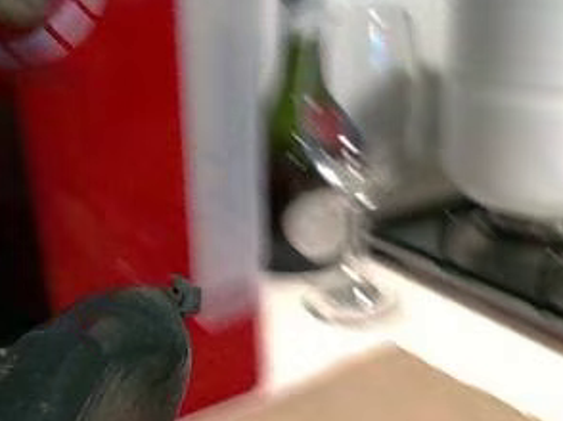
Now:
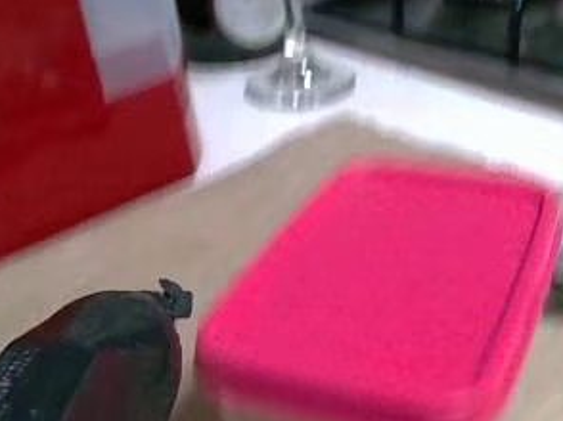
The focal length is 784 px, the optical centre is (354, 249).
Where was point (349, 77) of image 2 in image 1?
[396, 297]
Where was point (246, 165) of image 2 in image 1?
[306, 387]
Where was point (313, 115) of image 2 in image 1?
[364, 337]
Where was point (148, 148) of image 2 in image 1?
[225, 366]
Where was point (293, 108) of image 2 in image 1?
[348, 323]
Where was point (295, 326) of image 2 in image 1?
out of view
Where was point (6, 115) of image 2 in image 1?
hidden
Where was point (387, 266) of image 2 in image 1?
out of view
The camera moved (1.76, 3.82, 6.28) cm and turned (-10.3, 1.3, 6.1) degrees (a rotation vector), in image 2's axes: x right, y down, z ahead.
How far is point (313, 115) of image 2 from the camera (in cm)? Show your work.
Same point in image 1: (364, 337)
Lens distortion: small
Without the rotation = (364, 337) rotated by (10.3, -1.3, -6.1) degrees = (348, 195)
Disparity in y = 195 - 115 = 80 px
Pixels from centre = 195 - 249 = -54 px
Depth = (focal length × move down - pixels from centre × move ahead) / disparity = (784 × 3.82 - (-54) × 6.28) / 80 = (2994.88 - (-339.12)) / 80 = 3334 / 80 = 41.7 cm
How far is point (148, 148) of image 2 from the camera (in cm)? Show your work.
Same point in image 1: (225, 366)
Lens distortion: small
Without the rotation = (225, 366) rotated by (10.3, -1.3, -6.1) degrees = (214, 238)
Disparity in y = 238 - 148 = 90 px
Pixels from centre = 238 - 249 = -11 px
Depth = (focal length × move down - pixels from centre × move ahead) / disparity = (784 × 3.82 - (-11) × 6.28) / 90 = (2994.88 - (-69.08)) / 90 = 3063.96 / 90 = 34.0 cm
